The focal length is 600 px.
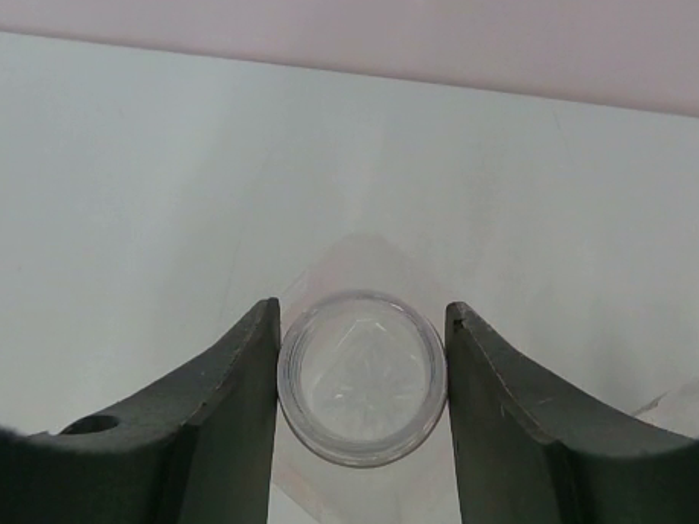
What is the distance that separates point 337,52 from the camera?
541 mm

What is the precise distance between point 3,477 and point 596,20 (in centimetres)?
50.5

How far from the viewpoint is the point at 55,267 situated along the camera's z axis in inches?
19.12

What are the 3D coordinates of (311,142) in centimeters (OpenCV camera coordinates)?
(-3.3, -10.5, 52.3)

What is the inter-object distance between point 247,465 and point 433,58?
0.481 m

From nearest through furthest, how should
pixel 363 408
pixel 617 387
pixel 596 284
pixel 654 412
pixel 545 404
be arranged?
1. pixel 545 404
2. pixel 363 408
3. pixel 654 412
4. pixel 617 387
5. pixel 596 284

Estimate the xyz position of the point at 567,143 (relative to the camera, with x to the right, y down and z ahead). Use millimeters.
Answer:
(189, -102, 507)

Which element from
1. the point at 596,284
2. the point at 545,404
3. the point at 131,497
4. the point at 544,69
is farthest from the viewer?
the point at 544,69

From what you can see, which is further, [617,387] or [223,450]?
[617,387]

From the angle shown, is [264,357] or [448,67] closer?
[264,357]

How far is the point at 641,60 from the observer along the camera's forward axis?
0.476m

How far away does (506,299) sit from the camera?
0.449 metres

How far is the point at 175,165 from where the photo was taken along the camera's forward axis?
522 millimetres

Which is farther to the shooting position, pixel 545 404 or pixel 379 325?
pixel 379 325

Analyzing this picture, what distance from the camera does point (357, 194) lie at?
49.7 centimetres

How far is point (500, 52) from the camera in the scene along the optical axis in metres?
0.501

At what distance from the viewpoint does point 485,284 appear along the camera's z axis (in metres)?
0.456

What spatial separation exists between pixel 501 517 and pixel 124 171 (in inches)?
19.70

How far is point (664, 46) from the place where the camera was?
45.9 cm

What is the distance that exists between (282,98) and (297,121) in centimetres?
3.1

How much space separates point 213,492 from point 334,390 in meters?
0.068

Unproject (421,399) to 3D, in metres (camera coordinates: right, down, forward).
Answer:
(0.018, 0.034, 0.146)

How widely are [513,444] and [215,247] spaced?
0.427m
